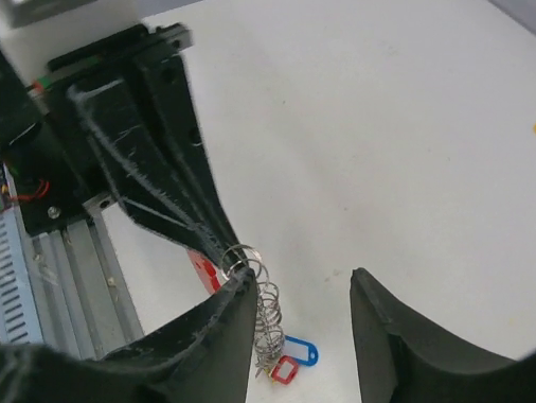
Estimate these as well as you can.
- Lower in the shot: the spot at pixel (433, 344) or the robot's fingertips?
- the spot at pixel (433, 344)
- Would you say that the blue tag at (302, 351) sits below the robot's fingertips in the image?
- yes
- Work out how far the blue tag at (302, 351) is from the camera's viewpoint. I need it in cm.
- 40.0 cm
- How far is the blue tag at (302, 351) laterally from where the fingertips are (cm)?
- 0.4 cm to the left
